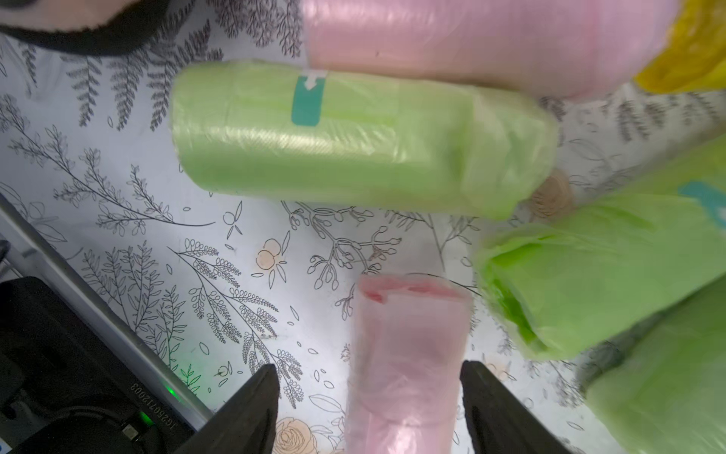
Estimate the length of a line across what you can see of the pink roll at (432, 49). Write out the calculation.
Real span ≈ 13.4 cm
Edges: (307, 49), (661, 49)
Apparent span = 661 − 307 = 354 px
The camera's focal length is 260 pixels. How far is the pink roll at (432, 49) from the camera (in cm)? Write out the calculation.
Distance = focal length × real span / apparent span = 260 × 13.4 / 354 = 9.8 cm
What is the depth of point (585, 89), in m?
0.11
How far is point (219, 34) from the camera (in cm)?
13.5
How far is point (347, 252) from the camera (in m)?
0.15
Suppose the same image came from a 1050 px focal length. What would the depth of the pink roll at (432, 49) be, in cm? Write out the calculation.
Distance = focal length × real span / apparent span = 1050 × 13.4 / 354 = 39.7 cm
